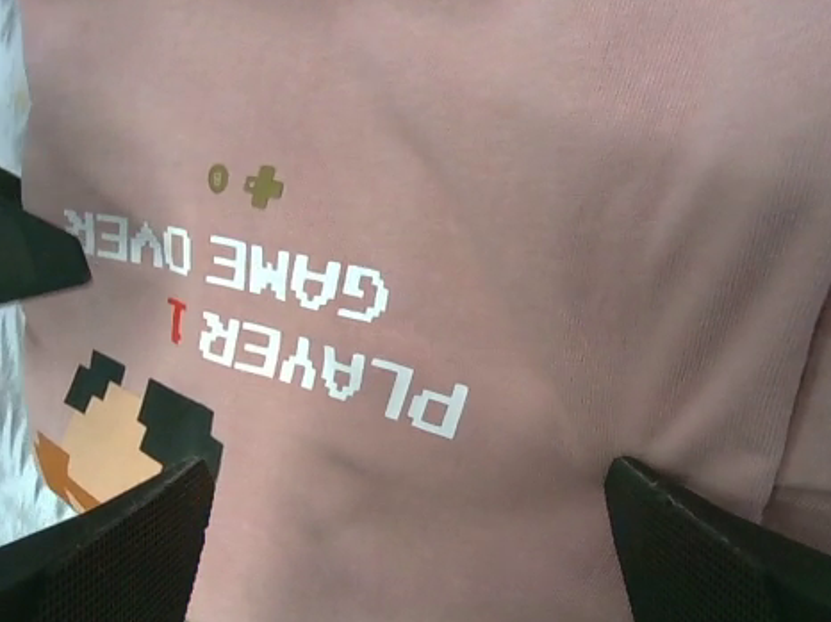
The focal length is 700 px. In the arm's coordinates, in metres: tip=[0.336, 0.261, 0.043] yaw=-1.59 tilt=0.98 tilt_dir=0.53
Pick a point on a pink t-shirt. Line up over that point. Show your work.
Pink t-shirt: at (452, 229)
Spot straight below the gripper: (444, 464)
Offset right in the image ~ 0.003 m
Offset up in the image ~ 0.053 m
Image right, in the arm's axes = (cos(yaw), sin(yaw)) = (cos(-1.59), sin(-1.59)) = (-0.019, -1.000)
Image up, in the arm's axes = (-sin(yaw), cos(yaw)) = (1.000, -0.019)
Move = offset right * image right + offset up * image up = 0.003 * (-0.019, -1.000) + 0.053 * (1.000, -0.019) = (0.053, -0.004) m
Target = tip + move = (0.336, 0.261) + (0.053, -0.004) = (0.389, 0.257) m
Distance to move = sqrt(0.053**2 + (-0.004)**2) = 0.053 m
Lined up already (within 0.02 m)? 0.053 >= 0.02, so no
